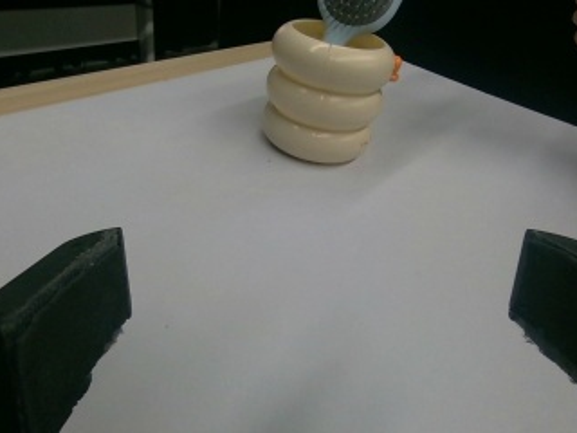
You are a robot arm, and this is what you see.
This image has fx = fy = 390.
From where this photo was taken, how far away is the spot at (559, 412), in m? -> The depth is 0.205 metres.
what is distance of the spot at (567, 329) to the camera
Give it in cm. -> The spot at (567, 329) sits about 7.4 centimetres away.
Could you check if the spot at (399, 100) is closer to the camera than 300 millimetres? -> no
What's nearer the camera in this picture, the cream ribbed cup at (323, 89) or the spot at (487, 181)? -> The cream ribbed cup at (323, 89), I think.
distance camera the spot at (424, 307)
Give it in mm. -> Around 242 millimetres.
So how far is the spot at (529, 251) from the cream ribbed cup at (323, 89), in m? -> 0.246 metres
